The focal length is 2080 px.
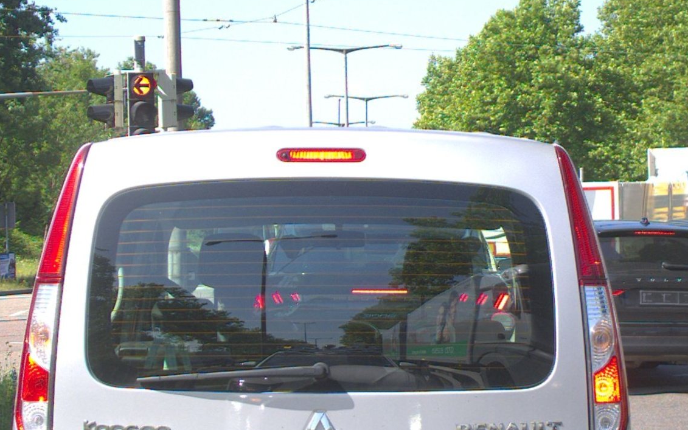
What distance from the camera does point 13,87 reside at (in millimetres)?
70348

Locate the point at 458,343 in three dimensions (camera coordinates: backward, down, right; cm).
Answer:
(-631, 39, 35)

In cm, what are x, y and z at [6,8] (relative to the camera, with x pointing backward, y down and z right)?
(-7323, -717, -1181)

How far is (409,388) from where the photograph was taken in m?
5.28

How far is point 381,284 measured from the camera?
17.7ft

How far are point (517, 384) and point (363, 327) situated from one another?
451mm

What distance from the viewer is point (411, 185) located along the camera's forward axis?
5.41 meters

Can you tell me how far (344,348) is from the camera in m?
5.94

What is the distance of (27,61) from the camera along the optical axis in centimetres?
7674

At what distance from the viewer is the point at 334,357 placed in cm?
533

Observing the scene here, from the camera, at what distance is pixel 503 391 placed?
5.38 m

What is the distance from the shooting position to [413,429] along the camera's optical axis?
532 cm

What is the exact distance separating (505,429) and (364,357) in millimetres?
415

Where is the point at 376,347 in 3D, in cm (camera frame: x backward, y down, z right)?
(-578, 37, 9)

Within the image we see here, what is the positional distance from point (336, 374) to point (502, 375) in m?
0.42

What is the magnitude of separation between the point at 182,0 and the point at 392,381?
18999mm
